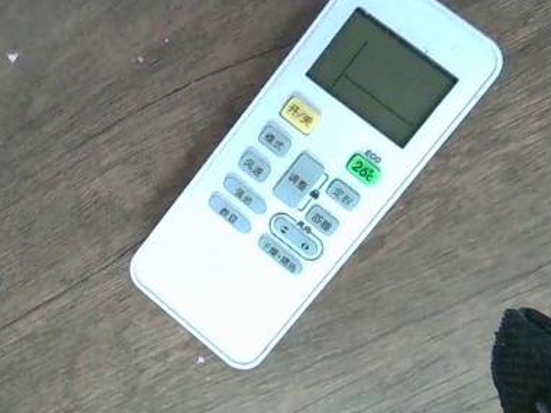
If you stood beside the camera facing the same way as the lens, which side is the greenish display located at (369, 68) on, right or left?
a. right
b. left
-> a.
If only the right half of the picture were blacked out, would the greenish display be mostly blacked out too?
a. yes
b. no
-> a.
